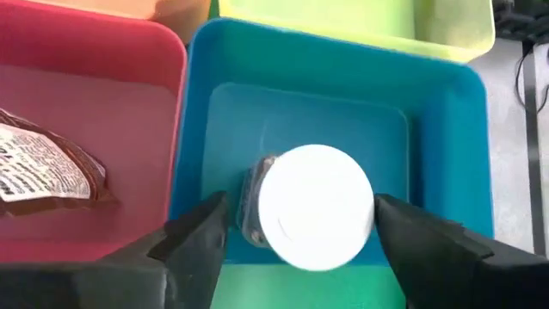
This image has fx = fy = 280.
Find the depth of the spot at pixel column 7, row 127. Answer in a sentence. Looking through the camera, the spot at pixel column 7, row 127 is about 11.2 centimeters away.
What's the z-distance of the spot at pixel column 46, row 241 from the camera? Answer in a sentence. The distance between the camera and the spot at pixel column 46, row 241 comes out to 17.2 centimeters.
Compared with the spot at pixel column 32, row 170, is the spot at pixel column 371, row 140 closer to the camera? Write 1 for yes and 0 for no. 0
